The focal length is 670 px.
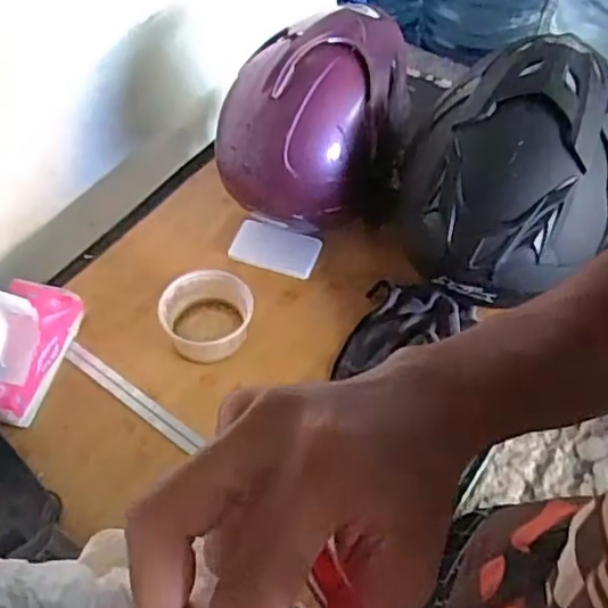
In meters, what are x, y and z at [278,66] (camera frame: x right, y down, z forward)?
(-0.031, -0.283, 0.782)

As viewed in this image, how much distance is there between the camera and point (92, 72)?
0.966m

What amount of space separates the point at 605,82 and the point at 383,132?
261 millimetres

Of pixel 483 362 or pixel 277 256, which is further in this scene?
pixel 277 256

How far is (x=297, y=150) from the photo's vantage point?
0.811 m

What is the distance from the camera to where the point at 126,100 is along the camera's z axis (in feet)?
3.444

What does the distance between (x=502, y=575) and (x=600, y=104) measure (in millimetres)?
498

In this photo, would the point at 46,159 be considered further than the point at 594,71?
Yes

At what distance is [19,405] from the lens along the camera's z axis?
777mm

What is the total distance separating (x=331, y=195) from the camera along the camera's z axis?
83.7cm

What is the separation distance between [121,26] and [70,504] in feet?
2.715

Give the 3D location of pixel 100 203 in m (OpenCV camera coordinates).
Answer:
(-0.339, -0.168, 1.099)

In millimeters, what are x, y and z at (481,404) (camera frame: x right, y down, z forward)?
(77, 43, 302)

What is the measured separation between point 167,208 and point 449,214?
463 mm

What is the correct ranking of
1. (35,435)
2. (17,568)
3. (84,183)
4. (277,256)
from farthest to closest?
1. (84,183)
2. (277,256)
3. (35,435)
4. (17,568)

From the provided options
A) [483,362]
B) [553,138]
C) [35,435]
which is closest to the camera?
[483,362]

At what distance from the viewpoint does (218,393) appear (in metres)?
0.831

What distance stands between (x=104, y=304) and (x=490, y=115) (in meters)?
0.554

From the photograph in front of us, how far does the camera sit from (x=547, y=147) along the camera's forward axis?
69.9 centimetres

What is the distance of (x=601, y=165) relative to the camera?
2.343 feet

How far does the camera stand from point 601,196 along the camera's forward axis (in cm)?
72.1

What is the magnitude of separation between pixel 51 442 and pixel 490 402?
0.630 metres

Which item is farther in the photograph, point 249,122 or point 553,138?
point 249,122
